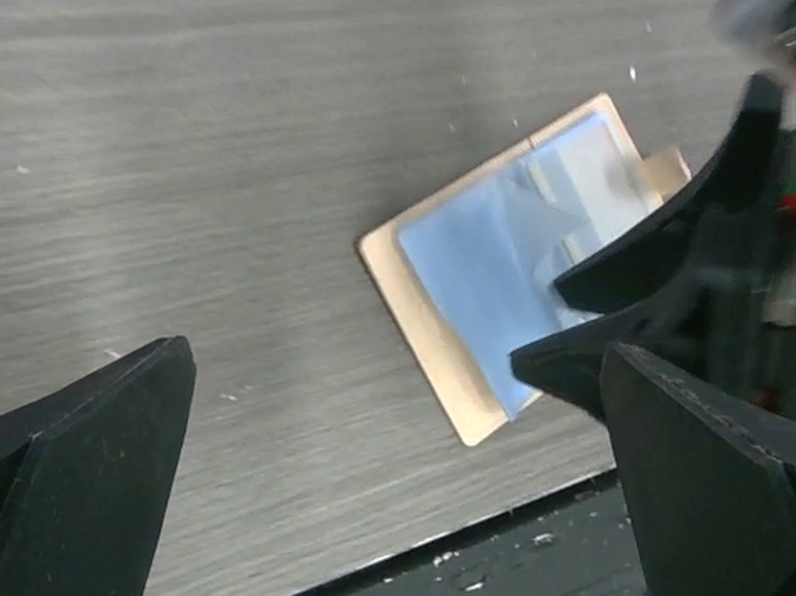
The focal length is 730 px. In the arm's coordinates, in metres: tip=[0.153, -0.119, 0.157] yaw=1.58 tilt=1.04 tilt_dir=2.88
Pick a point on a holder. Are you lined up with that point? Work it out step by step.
Holder: pixel (449, 378)
Going straight down, the gripper lands at: (236, 352)
Error right in the picture ≈ 0.093 m
Error up in the picture ≈ -0.012 m
Picture right, in the arm's axes = (cos(yaw), sin(yaw)) = (cos(1.58), sin(1.58)) = (-0.009, 1.000)
Picture up, in the arm's axes = (-sin(yaw), cos(yaw)) = (-1.000, -0.009)
Move = error right · picture right + error up · picture up = 0.093 · (-0.009, 1.000) + (-0.012) · (-1.000, -0.009) = (0.011, 0.093) m
New position = tip + move = (0.153, -0.119) + (0.011, 0.093) = (0.164, -0.026) m
Distance to move = √(0.011² + 0.093²) = 0.094 m
Lined up (within 0.02 m)? 0.094 ≥ 0.02, so no
